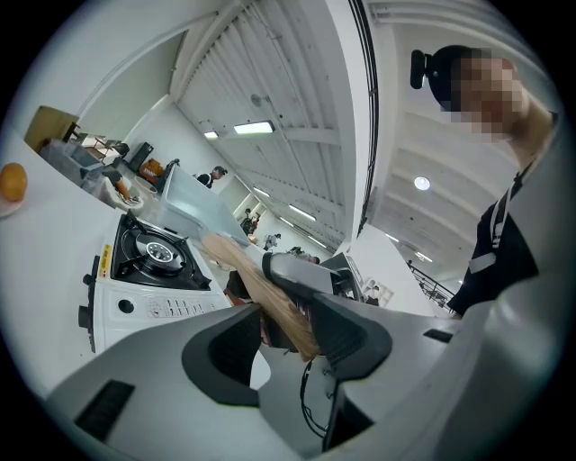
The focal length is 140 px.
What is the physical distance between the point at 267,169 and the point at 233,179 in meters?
2.30

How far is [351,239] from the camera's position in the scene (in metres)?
4.18

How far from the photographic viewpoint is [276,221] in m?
6.85

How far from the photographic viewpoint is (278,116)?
6.325 feet

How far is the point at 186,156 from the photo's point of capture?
4.30 metres

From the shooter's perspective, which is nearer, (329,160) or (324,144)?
(324,144)

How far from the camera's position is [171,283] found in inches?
8.18

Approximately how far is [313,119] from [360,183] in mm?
1246

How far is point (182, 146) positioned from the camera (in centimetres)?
398.6

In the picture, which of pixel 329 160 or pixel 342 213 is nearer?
pixel 329 160

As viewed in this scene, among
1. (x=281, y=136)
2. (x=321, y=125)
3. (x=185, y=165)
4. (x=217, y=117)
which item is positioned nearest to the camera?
(x=321, y=125)

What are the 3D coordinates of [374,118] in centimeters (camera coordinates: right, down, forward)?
(154.3, -199.1, 175.7)

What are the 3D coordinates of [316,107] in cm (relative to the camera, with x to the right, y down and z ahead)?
(37.1, -161.1, 140.3)

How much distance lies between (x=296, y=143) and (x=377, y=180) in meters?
4.12

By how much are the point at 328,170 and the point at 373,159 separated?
1245 mm

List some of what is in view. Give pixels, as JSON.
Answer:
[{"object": "burner", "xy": [160, 252]}]

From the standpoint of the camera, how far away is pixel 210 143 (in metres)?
4.73

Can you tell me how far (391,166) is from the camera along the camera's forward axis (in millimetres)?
3912
